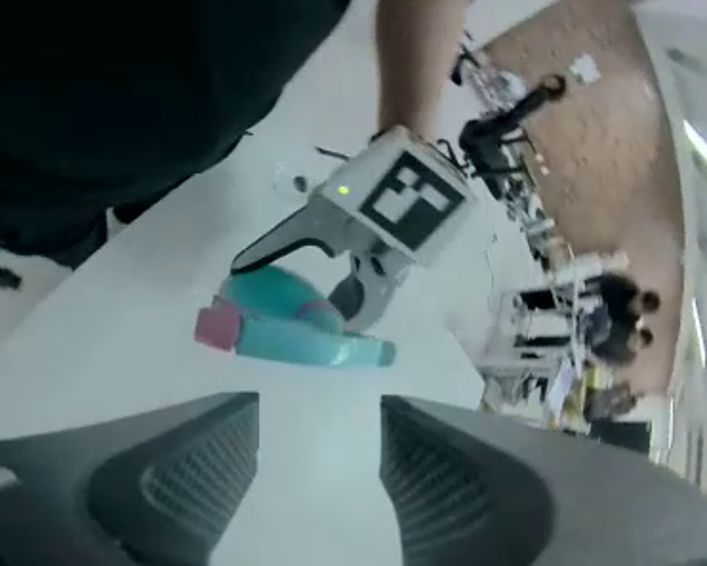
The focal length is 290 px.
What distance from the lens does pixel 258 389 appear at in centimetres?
35.2

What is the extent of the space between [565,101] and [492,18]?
1.466 meters

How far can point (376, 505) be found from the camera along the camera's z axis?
467mm

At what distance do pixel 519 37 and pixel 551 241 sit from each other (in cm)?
267.3

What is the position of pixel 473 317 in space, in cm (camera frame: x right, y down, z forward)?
(95.7, 28.1, 226.0)

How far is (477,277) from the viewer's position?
2387mm

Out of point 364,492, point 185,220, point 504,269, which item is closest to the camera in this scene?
point 185,220

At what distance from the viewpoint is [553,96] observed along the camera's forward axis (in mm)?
1381

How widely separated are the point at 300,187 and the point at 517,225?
365.2 cm

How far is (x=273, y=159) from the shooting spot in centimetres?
40.4

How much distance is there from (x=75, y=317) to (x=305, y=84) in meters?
1.708

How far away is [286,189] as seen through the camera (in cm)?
41.1

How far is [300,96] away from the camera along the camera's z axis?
4.594 feet

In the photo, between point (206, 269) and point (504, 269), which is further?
point (504, 269)

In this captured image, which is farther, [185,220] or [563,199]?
[563,199]

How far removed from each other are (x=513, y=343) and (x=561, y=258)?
2.281m

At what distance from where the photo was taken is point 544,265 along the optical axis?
3.962 m

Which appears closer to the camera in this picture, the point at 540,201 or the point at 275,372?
the point at 275,372

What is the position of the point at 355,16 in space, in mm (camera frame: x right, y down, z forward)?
(83, -2276, 1890)

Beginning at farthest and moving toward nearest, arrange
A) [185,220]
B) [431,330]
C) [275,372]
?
[431,330], [275,372], [185,220]

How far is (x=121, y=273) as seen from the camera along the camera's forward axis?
25.9 centimetres

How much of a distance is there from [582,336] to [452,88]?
2.759 metres

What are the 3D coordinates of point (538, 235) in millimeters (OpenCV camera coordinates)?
(2475, -584, 3538)
